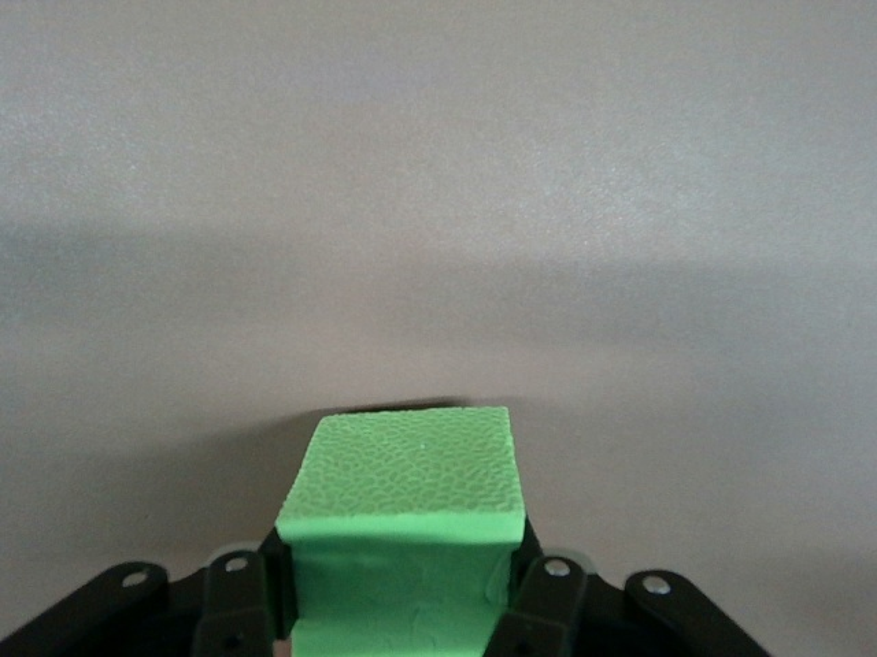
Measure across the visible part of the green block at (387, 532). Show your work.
True span ≈ 5.7 cm
Edge pixels: (278, 532), (522, 532)
Span in pixels = 522 − 278 = 244 px
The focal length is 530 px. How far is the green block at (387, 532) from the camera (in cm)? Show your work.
Distance = focal length × true span ÷ span in pixels = 530 × 5.7 ÷ 244 = 12.4 cm
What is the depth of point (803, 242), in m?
0.203
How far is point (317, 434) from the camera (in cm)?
16.2
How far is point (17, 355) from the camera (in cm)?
16.2
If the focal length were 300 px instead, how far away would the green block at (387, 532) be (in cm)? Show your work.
Distance = focal length × true span ÷ span in pixels = 300 × 5.7 ÷ 244 = 7.0 cm
